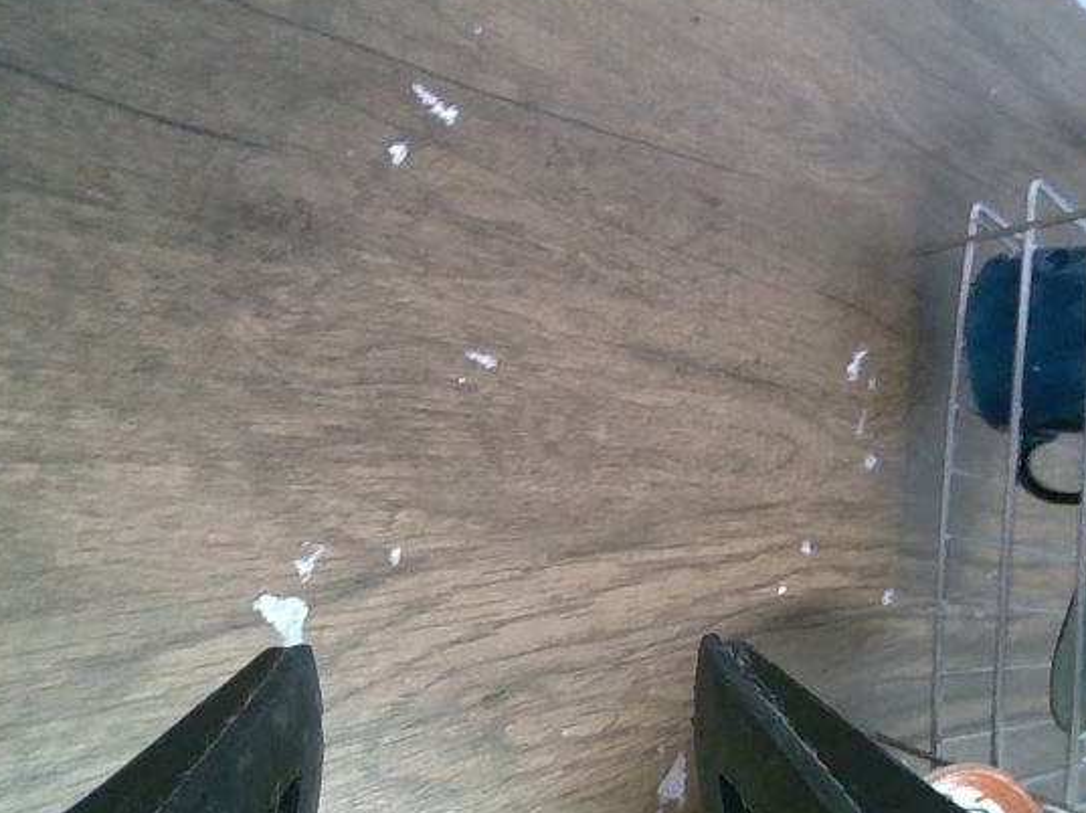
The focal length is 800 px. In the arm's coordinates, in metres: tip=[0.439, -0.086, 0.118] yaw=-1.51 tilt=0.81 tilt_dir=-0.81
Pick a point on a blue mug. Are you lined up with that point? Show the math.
Blue mug: at (1054, 379)
Spot straight below the gripper: (215, 575)
Gap right in the picture ≈ 0.337 m
Gap up in the picture ≈ 0.053 m
Picture right, in the arm's axes = (cos(yaw), sin(yaw)) = (cos(-1.51), sin(-1.51)) = (0.061, -0.998)
Picture up, in the arm's axes = (-sin(yaw), cos(yaw)) = (0.998, 0.061)
Move = gap right × picture right + gap up × picture up = 0.337 × (0.061, -0.998) + 0.053 × (0.998, 0.061) = (0.073, -0.333) m
New position = tip + move = (0.439, -0.086) + (0.073, -0.333) = (0.512, -0.419) m
Length of the move = √(0.073² + (-0.333)²) = 0.341 m
Lined up (within 0.02 m)? 0.341 ≥ 0.02, so no
